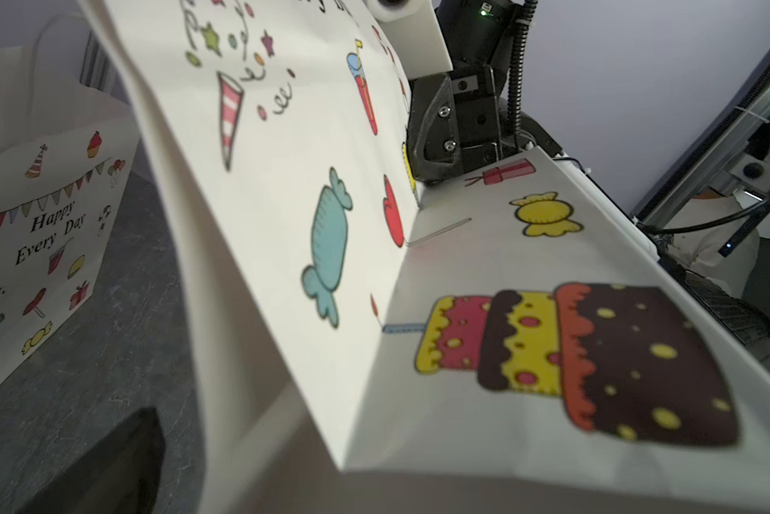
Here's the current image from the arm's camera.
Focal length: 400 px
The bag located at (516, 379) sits 40 mm from the gripper's fingertips.
